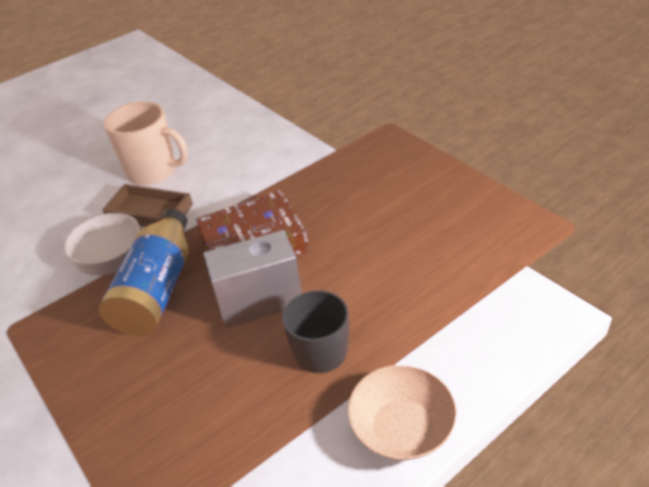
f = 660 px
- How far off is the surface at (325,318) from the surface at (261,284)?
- 72 millimetres
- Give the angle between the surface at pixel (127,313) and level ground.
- 90°
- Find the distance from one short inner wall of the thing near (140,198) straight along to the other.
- 89 millimetres
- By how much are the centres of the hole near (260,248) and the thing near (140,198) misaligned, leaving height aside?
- 228 millimetres
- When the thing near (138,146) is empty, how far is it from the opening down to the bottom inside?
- 83 millimetres
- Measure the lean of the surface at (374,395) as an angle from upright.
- 44°
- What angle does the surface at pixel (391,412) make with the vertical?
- 90°
